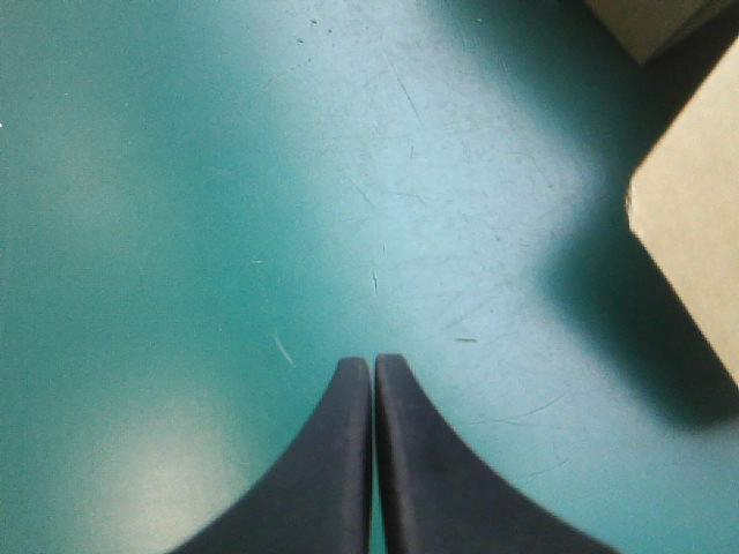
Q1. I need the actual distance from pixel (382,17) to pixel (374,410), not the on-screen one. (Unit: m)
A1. 0.259 m

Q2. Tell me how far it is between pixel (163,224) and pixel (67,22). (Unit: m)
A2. 0.134 m

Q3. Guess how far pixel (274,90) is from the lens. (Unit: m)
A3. 0.302 m

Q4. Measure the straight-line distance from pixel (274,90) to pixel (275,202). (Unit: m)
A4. 0.062 m

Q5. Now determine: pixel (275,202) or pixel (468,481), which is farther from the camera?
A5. pixel (275,202)

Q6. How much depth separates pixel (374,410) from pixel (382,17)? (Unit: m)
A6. 0.209 m

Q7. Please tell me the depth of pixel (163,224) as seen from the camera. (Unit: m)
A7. 0.288 m

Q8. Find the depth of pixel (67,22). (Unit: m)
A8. 0.320 m

